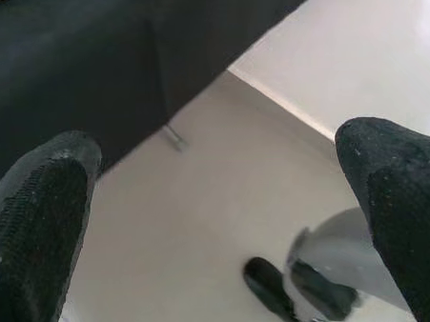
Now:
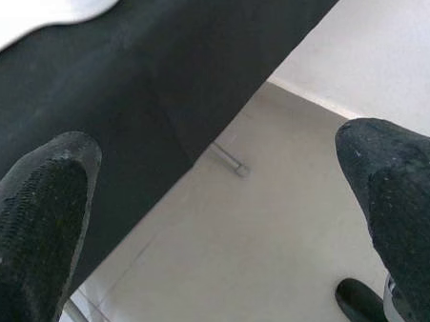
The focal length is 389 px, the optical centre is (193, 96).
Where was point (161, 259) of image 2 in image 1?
hidden
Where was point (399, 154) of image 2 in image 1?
on the gripper
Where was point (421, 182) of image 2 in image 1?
on the gripper
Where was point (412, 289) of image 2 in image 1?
on the gripper
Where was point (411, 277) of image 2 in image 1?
on the gripper
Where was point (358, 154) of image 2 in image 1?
on the gripper
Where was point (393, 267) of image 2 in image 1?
on the gripper
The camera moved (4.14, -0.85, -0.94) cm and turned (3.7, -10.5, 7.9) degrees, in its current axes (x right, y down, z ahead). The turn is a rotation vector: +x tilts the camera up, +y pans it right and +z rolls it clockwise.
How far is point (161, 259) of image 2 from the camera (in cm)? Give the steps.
Same point in image 1: hidden, so can't triangulate
Depth by eye ≈ 84.7 cm
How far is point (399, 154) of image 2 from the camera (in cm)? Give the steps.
Same point in image 1: it moves with the camera, so can't triangulate
Depth by eye ≈ 7.5 cm
